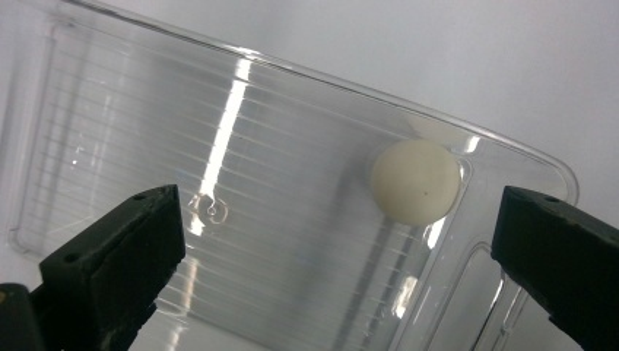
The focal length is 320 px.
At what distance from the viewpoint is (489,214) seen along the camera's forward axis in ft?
0.577

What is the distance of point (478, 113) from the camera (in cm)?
16.9

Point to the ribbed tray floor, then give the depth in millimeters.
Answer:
(292, 116), 179 millimeters

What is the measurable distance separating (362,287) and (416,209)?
6.8cm

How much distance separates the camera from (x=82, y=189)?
20.2 cm

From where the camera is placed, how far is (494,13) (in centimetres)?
16.1

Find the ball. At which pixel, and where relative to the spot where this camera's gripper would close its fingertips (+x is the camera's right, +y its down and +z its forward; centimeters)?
[415,180], offset (4.1, -0.5, 3.8)

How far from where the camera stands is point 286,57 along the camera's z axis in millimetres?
176

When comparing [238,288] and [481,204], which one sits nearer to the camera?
[481,204]

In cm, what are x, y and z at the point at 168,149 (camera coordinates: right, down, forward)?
(-8.5, -1.6, 19.1)

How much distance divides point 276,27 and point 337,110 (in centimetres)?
5.7

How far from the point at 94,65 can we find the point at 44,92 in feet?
0.128

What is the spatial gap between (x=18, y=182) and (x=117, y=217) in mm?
205

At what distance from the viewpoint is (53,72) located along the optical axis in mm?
192

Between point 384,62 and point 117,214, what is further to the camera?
point 384,62

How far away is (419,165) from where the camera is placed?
154 mm

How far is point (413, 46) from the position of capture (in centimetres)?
16.7

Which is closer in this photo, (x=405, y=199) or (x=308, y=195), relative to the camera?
(x=405, y=199)

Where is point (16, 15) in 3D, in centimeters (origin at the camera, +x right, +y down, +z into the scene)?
(-17.6, -9.6, 19.0)
